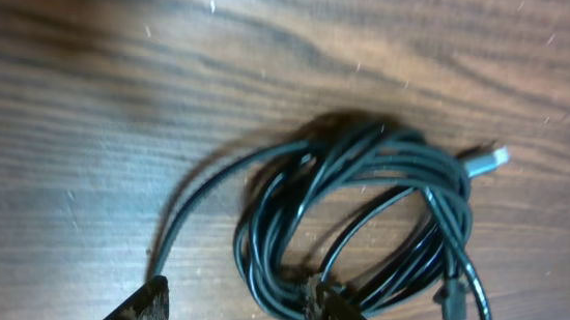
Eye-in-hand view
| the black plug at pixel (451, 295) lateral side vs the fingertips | right |
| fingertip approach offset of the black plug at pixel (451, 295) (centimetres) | 5.7 |
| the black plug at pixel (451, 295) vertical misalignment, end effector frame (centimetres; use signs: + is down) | 5.9 |
